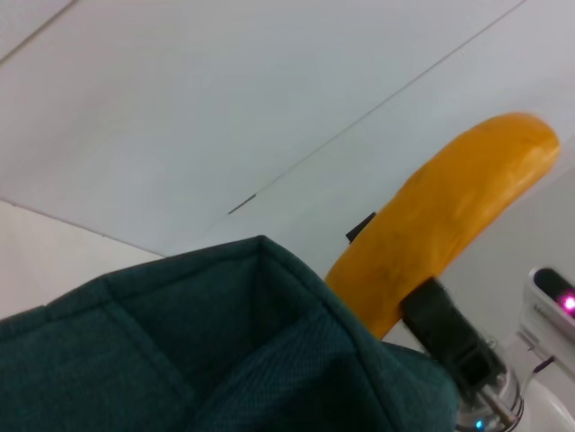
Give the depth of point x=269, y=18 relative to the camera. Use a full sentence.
The range from the camera to point x=269, y=18 is 45 centimetres.
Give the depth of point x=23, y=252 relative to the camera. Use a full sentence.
The range from the camera to point x=23, y=252 is 47 centimetres.
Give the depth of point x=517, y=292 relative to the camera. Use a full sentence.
The range from the camera to point x=517, y=292 is 149 centimetres.
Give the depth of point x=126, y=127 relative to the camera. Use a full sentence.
The range from the camera to point x=126, y=127 is 47 centimetres.
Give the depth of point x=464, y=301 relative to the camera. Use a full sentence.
The range from the camera to point x=464, y=301 is 153 centimetres.
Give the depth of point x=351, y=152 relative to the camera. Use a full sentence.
The range from the camera to point x=351, y=152 is 72 centimetres.
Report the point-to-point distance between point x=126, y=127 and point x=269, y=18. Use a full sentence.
In the real scene, point x=126, y=127 and point x=269, y=18 are separated by 15 centimetres, point to point.
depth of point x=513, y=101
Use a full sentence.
The estimated depth of point x=513, y=101 from the camera is 85 centimetres.
